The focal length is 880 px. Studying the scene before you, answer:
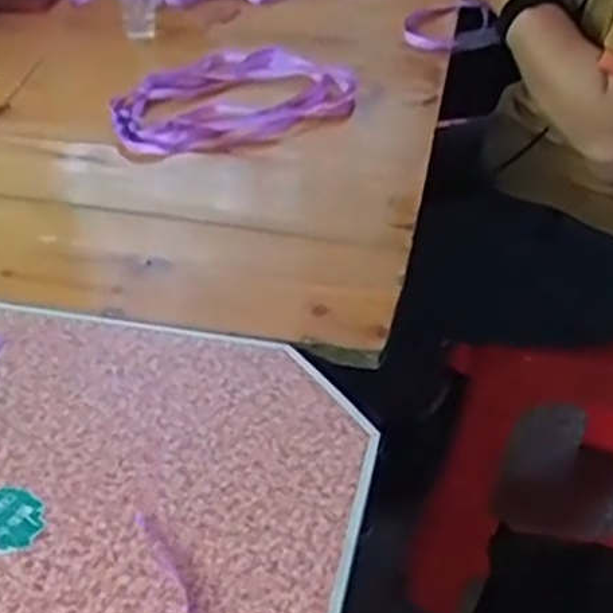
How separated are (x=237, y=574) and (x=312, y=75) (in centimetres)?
62.7

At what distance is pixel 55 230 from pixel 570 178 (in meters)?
0.521

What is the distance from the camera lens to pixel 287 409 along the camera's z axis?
1.675 feet

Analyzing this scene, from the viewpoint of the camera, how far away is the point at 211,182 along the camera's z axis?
712 mm

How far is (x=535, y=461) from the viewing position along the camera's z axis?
4.910 ft

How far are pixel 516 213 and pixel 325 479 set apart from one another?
55.3 centimetres

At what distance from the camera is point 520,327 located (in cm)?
103.0

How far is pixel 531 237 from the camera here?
92.1 centimetres

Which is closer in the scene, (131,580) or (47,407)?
(131,580)

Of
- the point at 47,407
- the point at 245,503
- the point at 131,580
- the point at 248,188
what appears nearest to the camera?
the point at 131,580

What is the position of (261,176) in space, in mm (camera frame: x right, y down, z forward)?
(-38, -105, 729)

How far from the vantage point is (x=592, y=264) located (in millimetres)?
938

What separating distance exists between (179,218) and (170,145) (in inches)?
5.02

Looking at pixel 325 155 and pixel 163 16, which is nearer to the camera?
pixel 325 155

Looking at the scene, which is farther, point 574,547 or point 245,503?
point 574,547

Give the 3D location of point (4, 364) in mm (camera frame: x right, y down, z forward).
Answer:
(-189, 37, 539)

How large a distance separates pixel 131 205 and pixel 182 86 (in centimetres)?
25.0

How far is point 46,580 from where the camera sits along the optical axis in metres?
0.408

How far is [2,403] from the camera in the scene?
20.13 inches

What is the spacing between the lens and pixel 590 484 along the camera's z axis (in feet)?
4.856

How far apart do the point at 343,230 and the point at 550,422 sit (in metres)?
0.918

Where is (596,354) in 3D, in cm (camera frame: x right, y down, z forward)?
(33.7, 5.8, 104.6)

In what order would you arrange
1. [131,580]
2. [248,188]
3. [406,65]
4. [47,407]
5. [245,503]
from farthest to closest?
1. [406,65]
2. [248,188]
3. [47,407]
4. [245,503]
5. [131,580]
